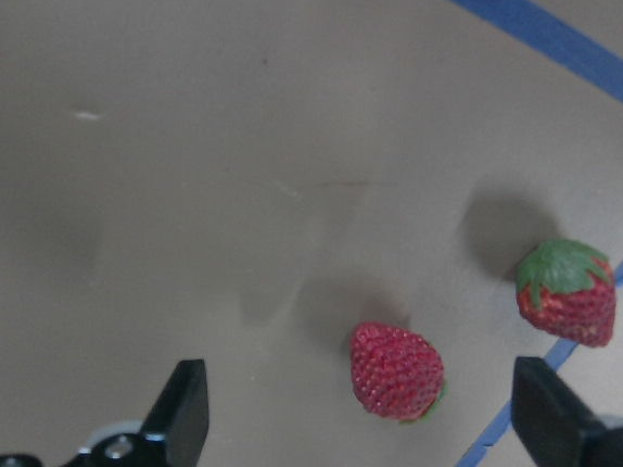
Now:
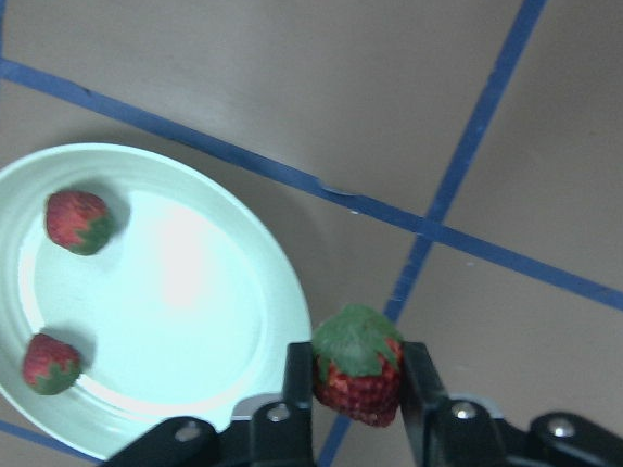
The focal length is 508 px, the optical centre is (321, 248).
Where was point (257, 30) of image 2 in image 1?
out of view
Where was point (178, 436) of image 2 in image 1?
on the gripper
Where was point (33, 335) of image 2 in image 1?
out of view
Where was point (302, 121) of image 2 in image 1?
out of view
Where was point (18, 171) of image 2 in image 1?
out of view
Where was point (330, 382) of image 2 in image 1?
moved
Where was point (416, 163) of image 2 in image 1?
out of view
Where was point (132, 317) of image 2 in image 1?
out of view
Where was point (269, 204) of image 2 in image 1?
out of view
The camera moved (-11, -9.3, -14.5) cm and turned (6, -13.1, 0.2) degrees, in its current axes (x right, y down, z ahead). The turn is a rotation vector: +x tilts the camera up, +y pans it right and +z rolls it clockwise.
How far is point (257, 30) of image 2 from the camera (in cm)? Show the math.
Match in image 1: out of view, so can't triangulate
Depth by eye: about 24.0 cm
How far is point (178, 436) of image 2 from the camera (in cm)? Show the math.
Match in image 1: it moves with the camera, so can't triangulate
Depth by eye: about 10.2 cm
